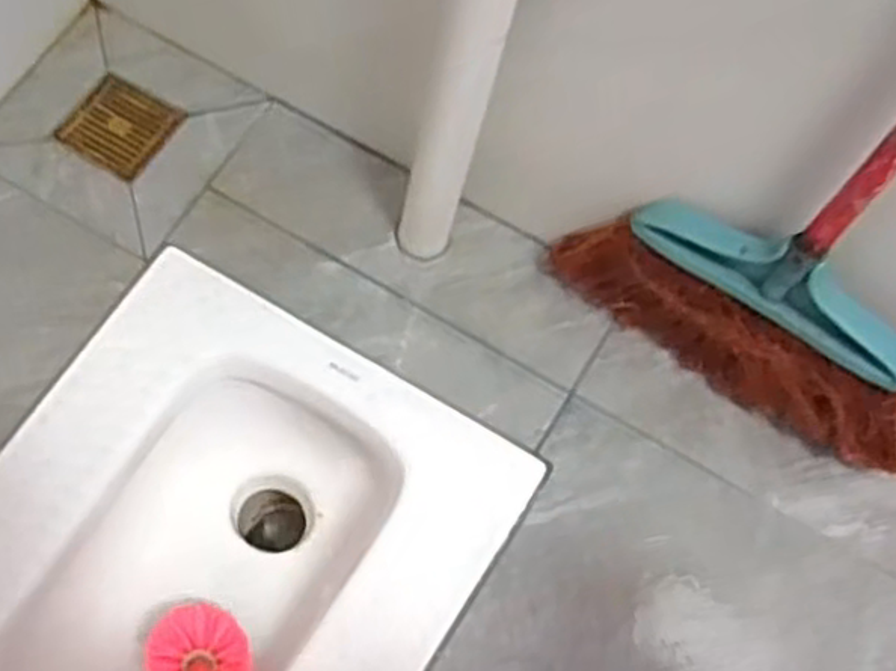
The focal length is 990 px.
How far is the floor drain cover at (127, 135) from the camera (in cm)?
100.6
